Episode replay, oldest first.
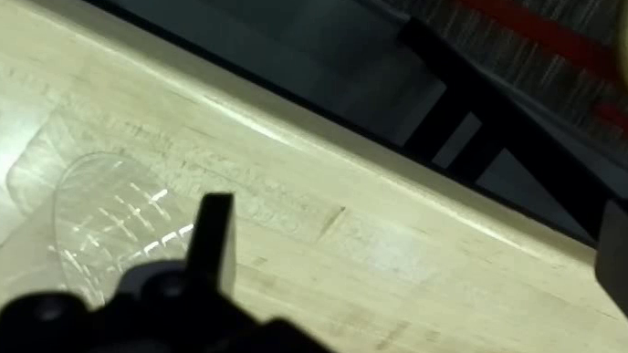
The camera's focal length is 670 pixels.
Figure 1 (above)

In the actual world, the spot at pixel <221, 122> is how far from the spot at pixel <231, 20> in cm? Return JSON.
{"value_cm": 95.8}

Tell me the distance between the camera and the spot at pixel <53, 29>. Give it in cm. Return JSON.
{"value_cm": 26.1}

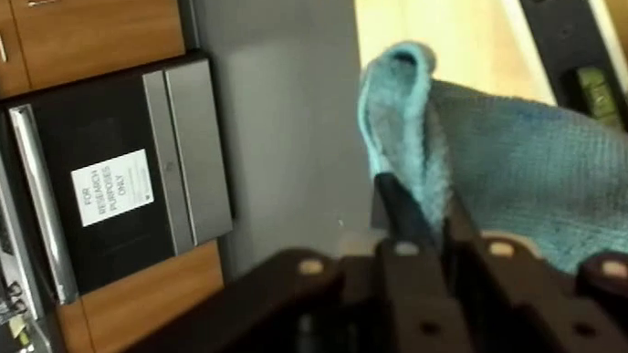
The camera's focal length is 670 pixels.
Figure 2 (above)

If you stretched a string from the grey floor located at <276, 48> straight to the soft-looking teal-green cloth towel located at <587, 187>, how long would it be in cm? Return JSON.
{"value_cm": 200.7}

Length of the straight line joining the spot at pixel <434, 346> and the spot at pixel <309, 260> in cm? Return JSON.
{"value_cm": 3.2}

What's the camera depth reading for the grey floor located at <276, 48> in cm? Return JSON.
{"value_cm": 213.3}

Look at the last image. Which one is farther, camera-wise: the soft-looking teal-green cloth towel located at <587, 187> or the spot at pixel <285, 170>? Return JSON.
{"value": "spot at pixel <285, 170>"}

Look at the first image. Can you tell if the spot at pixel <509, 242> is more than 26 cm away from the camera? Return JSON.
{"value": true}

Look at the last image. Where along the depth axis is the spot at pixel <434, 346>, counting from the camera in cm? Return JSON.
{"value_cm": 9.3}

